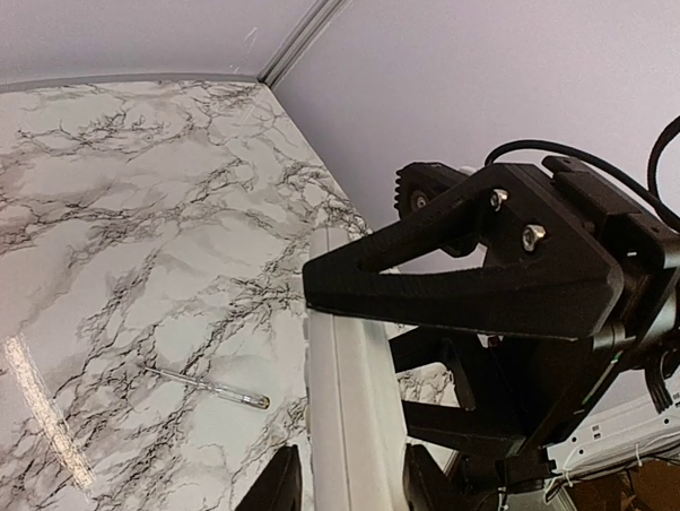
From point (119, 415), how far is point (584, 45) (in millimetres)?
710

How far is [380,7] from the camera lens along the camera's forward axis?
22.30 inches

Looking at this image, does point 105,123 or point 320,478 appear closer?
point 320,478

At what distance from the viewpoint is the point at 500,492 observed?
48.4cm

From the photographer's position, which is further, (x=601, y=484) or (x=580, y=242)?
(x=601, y=484)

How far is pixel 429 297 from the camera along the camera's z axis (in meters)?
0.09

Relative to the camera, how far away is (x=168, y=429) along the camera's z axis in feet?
0.93

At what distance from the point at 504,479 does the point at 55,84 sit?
30.82 inches

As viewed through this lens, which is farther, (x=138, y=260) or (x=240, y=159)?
(x=240, y=159)

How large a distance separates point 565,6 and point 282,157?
0.50 meters

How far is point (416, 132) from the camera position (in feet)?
1.98

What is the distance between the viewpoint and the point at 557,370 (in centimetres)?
10.1

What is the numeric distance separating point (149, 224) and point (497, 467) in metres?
0.53

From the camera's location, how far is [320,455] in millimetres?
66

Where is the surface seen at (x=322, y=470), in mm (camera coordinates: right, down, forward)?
(-3, 39, 62)

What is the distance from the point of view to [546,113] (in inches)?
18.99

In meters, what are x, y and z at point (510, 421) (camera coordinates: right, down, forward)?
(0.061, 0.059, 0.119)

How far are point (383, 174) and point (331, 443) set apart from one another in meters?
0.62

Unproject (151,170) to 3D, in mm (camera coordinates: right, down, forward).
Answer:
(-226, -103, 413)

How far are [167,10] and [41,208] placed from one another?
1.066ft

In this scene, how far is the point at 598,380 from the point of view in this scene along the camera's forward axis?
9.6 centimetres

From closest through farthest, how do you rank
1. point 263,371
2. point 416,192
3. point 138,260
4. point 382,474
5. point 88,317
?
point 382,474, point 416,192, point 88,317, point 138,260, point 263,371

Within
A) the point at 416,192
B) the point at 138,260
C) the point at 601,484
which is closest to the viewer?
the point at 416,192
